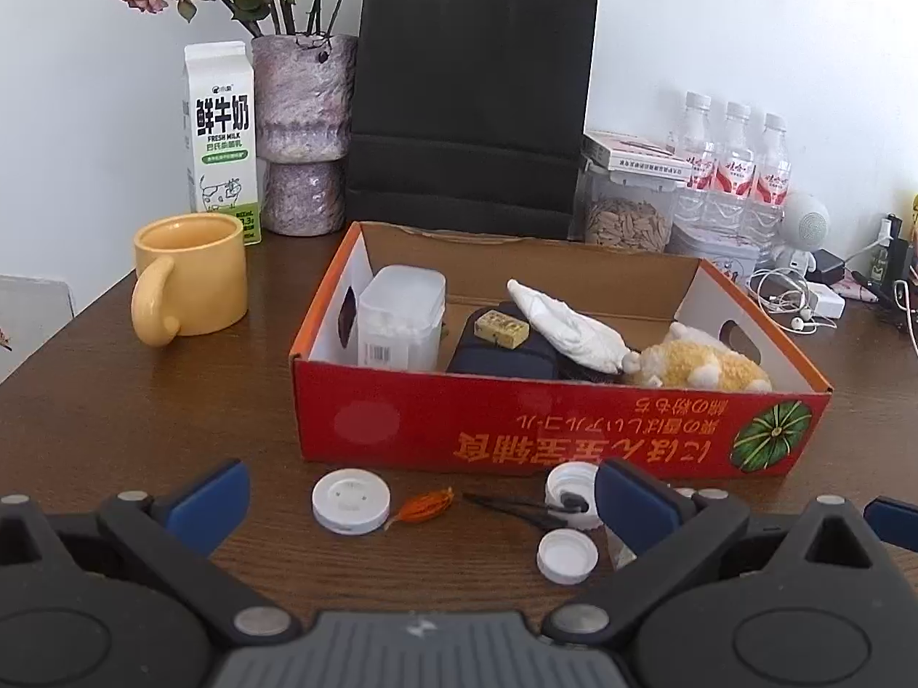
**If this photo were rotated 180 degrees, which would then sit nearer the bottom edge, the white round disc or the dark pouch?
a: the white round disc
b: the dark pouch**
b: the dark pouch

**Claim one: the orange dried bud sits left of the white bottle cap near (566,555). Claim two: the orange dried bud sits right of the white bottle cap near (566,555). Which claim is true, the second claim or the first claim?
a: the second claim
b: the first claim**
b: the first claim

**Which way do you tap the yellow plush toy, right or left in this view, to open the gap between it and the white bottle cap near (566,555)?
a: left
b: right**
b: right

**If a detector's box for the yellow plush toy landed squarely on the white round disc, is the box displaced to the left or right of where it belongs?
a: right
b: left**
b: left

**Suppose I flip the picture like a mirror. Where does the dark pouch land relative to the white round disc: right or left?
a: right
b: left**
b: left

